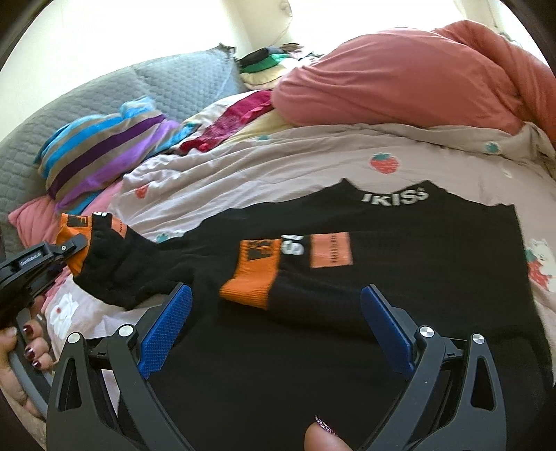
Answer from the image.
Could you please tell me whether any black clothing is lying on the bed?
Yes, black clothing is spread out on the bed.
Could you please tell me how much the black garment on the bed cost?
I can't tell from the photo.
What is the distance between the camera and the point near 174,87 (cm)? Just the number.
94.2
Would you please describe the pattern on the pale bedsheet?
The pale sheet has a scattered print of small red and green floral-like motifs.
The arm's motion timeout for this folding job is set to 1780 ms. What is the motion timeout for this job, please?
1780 ms
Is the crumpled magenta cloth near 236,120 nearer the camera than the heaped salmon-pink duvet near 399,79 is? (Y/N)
N
